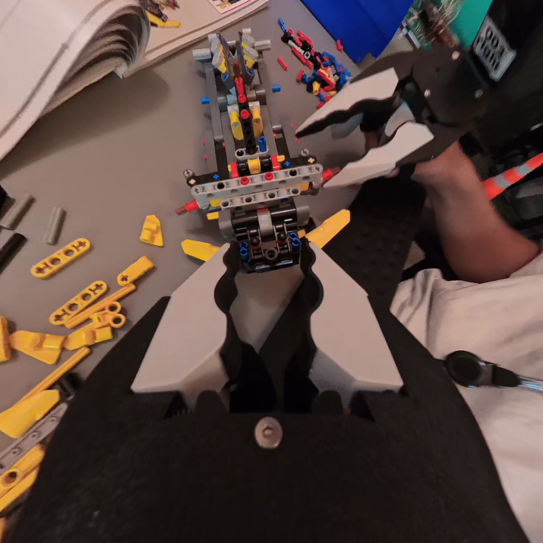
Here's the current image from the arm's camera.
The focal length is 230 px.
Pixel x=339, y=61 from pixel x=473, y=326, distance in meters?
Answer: 0.434
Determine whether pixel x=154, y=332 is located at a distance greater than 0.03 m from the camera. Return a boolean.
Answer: True
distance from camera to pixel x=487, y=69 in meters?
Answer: 0.194
